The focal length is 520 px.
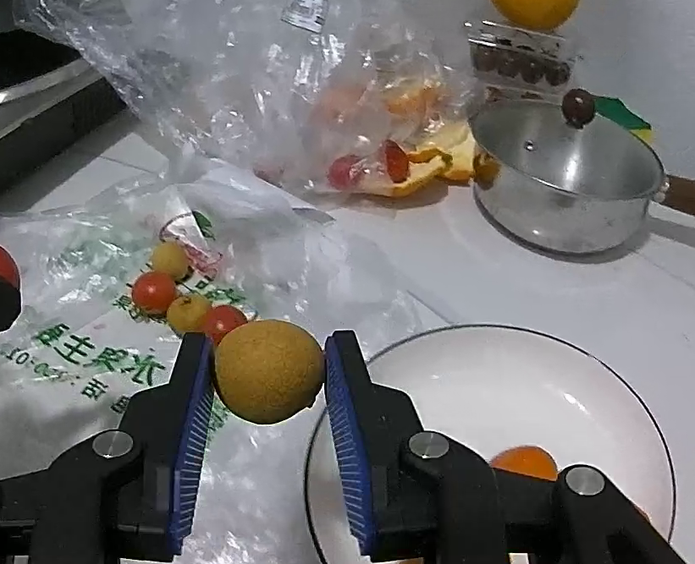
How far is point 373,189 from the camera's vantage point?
1.316 ft

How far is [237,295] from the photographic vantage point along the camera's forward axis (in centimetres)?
32.5

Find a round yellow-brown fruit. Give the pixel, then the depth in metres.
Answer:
(269, 371), 0.110 metres

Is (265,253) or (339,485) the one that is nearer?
(339,485)

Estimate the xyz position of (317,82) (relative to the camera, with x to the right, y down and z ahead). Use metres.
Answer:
(-0.020, -0.150, 0.375)

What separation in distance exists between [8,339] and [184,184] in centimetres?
15.6

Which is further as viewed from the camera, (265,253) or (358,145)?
(358,145)

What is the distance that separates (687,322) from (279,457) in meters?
0.302

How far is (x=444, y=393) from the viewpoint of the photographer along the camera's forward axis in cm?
27.2

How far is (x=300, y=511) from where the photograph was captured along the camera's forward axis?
0.732ft

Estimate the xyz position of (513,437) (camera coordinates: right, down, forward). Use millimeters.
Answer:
(88, 82, 256)

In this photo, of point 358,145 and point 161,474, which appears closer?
point 161,474

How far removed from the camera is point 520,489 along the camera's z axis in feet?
0.252

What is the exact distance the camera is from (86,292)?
1.047 ft

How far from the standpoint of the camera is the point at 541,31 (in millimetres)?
462

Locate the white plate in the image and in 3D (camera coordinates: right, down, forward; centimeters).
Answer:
(598, 384), at (13.6, 5.8, 25.7)

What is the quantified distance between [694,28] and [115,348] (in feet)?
2.356

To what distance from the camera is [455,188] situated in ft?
1.461

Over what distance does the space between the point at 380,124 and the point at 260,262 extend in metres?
0.159
